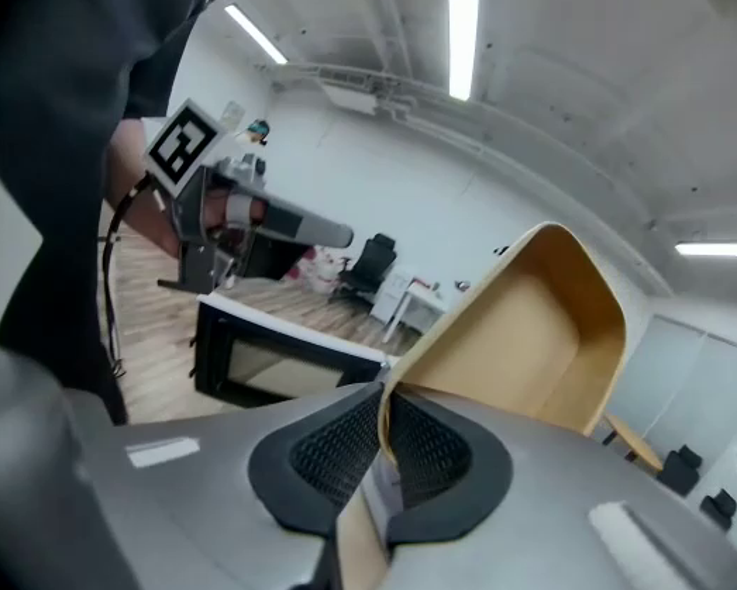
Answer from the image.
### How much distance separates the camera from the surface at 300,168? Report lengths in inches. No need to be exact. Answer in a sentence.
Along the camera's viewing axis, the surface at 300,168 is 148 in out.

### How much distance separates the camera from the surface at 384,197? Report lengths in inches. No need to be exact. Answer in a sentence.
Along the camera's viewing axis, the surface at 384,197 is 133 in out.

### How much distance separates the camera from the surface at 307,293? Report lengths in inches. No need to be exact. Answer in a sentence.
Along the camera's viewing axis, the surface at 307,293 is 125 in out.

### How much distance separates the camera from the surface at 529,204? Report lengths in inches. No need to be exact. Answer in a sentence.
Along the camera's viewing axis, the surface at 529,204 is 105 in out.

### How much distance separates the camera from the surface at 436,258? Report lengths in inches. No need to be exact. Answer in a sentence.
Along the camera's viewing axis, the surface at 436,258 is 128 in out.

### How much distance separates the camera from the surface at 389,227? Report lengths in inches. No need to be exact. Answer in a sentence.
Along the camera's viewing axis, the surface at 389,227 is 135 in out.

